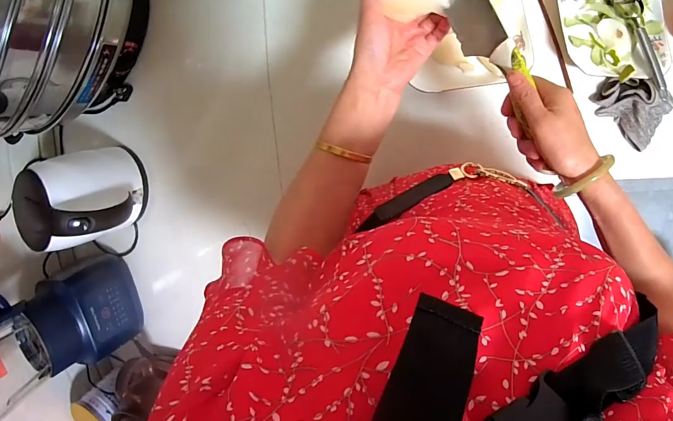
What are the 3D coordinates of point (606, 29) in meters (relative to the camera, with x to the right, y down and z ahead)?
(0.382, -0.273, 0.420)

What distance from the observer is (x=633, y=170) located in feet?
3.796

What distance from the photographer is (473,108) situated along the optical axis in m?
0.508

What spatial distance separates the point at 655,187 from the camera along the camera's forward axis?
111.5cm

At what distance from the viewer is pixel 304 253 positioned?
0.320m

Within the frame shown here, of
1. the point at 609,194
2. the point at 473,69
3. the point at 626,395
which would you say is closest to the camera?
the point at 626,395

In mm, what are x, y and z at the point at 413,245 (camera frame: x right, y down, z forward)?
(42, 20, 211)

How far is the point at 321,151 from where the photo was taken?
35.4 centimetres

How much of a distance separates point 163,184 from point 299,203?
43.6 cm

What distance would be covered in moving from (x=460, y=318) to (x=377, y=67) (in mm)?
248

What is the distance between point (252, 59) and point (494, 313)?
54.8 cm

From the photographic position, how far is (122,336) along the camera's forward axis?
66.0 cm

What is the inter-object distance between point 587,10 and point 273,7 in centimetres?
48.6

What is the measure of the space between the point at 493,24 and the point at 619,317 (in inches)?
10.15

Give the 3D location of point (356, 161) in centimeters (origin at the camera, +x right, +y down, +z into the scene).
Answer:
(1.8, -4.5, 35.9)

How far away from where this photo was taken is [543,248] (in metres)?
0.202

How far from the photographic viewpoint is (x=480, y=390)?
0.485 feet

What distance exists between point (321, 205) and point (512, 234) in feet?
0.589

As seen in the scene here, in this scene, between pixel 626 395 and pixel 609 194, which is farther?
pixel 609 194

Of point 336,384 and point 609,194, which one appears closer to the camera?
point 336,384

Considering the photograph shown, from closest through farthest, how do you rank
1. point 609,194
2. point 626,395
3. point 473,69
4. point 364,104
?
point 626,395 → point 609,194 → point 364,104 → point 473,69

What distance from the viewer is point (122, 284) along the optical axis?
696 mm
